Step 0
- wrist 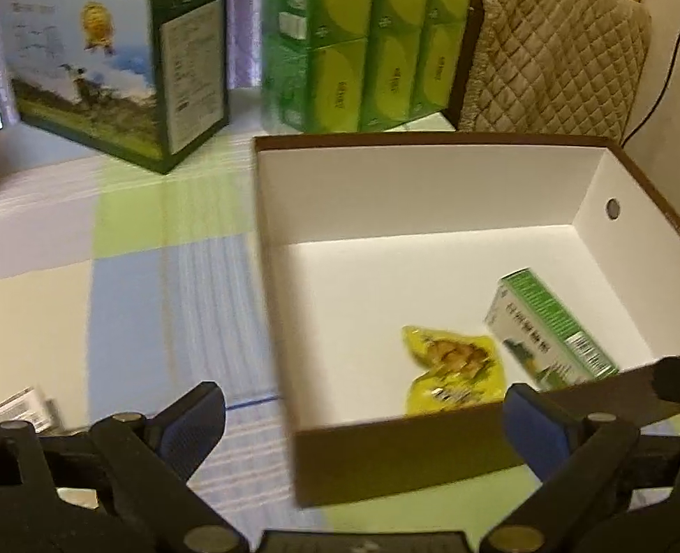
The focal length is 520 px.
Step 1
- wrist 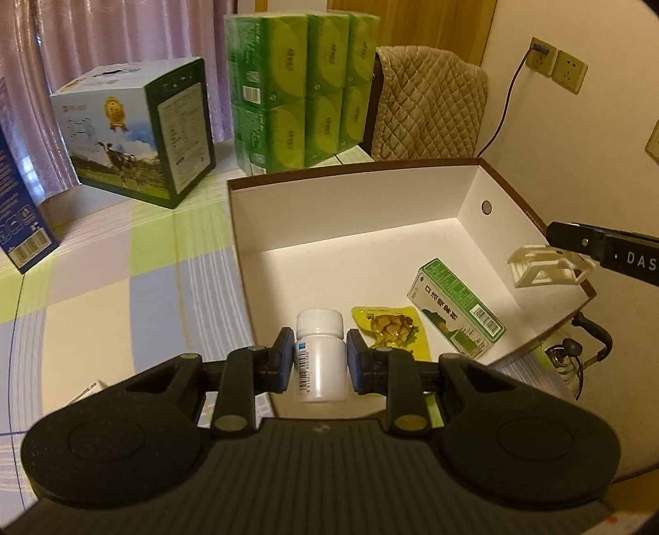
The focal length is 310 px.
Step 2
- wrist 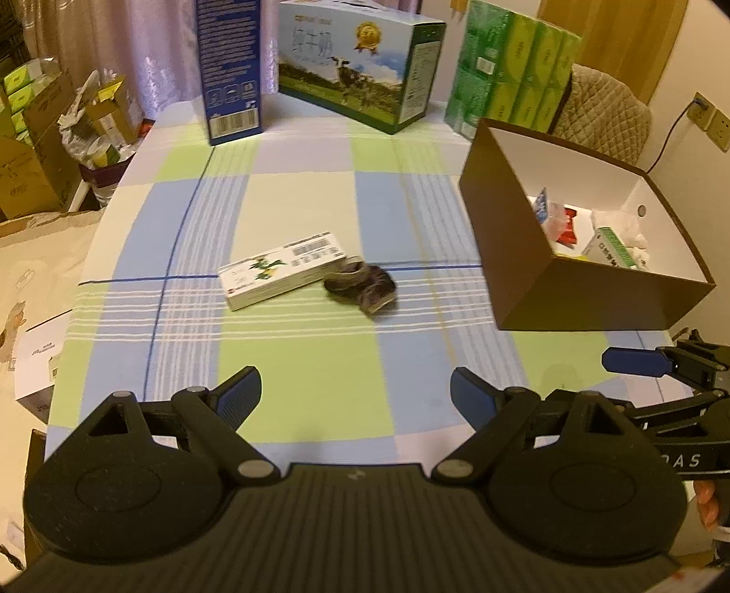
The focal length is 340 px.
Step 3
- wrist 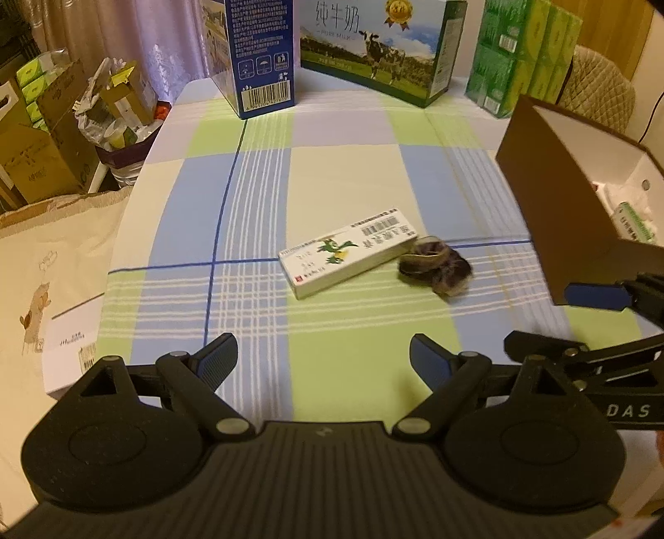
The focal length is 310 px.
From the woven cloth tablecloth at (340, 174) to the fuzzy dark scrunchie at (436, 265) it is 17.1 centimeters.
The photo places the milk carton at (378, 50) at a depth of 42.3 centimeters.
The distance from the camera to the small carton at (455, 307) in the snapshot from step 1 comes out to 29.4 centimeters.
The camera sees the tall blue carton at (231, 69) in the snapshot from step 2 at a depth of 38.3 centimeters.
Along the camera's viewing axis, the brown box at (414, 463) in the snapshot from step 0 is 28.7 centimeters out.
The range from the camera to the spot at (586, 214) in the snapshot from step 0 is 50.4 centimeters.
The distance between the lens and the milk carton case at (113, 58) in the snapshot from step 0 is 44.8 centimeters.
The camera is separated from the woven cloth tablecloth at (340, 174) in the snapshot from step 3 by 36.1 centimeters.
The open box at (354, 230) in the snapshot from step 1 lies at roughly 41.5 centimeters from the camera.
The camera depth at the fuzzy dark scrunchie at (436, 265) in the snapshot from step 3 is 25.3 centimeters.
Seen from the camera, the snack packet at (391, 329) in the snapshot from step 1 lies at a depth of 31.5 centimeters.
